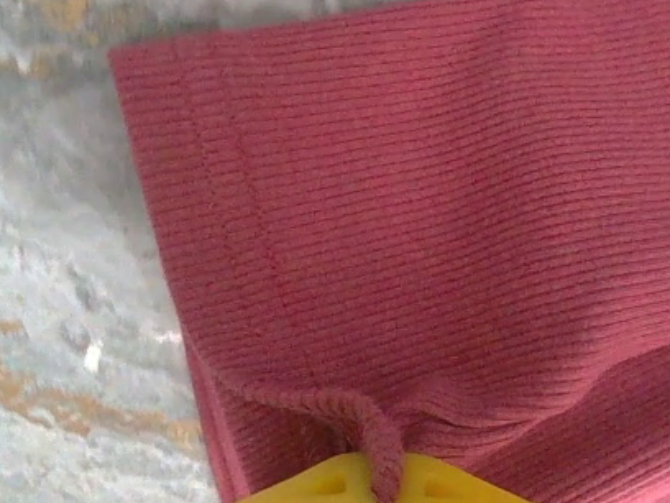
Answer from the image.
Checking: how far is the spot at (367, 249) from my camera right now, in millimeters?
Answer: Roughly 118 millimeters.
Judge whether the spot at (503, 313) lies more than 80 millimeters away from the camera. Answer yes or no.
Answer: Yes.
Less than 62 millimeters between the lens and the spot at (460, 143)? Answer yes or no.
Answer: No.
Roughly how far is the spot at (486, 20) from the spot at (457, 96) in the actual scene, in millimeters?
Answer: Roughly 15 millimeters.
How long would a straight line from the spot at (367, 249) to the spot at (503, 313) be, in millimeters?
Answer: Roughly 28 millimeters.
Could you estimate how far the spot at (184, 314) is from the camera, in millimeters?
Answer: Roughly 112 millimeters.
